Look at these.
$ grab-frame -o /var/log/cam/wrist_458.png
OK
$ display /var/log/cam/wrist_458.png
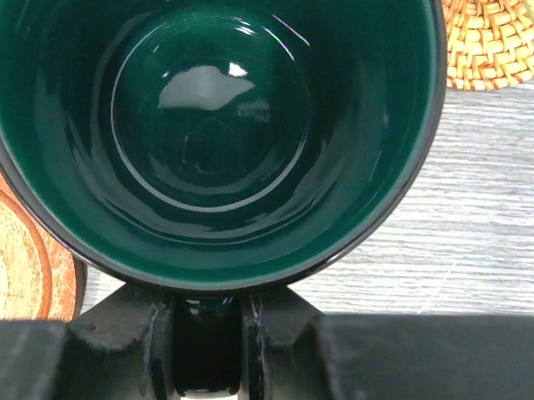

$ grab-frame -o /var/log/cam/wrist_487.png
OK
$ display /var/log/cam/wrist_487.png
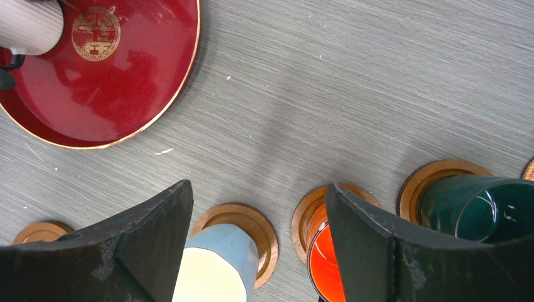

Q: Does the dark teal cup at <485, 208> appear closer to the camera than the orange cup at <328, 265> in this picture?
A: No.
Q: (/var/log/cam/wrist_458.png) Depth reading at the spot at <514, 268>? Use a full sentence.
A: Measured from the camera, the spot at <514, 268> is 0.196 m away.
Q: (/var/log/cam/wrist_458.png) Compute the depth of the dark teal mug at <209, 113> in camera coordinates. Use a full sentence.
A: The camera depth at the dark teal mug at <209, 113> is 0.135 m.
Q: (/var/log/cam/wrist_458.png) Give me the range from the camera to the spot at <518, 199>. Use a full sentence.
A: The spot at <518, 199> has a depth from the camera of 0.192 m.
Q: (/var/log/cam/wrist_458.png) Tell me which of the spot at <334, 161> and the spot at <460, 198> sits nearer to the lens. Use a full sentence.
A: For the spot at <334, 161> versus the spot at <460, 198>, closer to the camera is the spot at <334, 161>.
